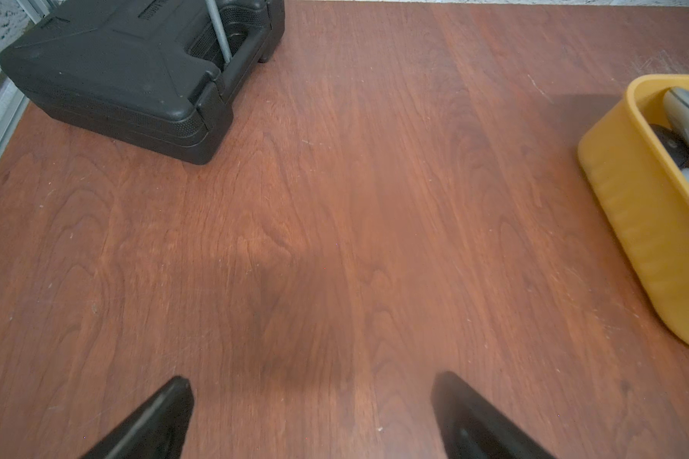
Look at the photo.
Move the end effector until it points at the flat black hard case at (120, 75) — how far in each direction, sideways and vertical? A rough figure will do. Spell it out.
Seventeen centimetres left / ten centimetres up
Looking down the gripper's axis, how far ahead of the tips is the flat black hard case at (120, 75)? A rough figure will do. Spell it out.
Nineteen centimetres
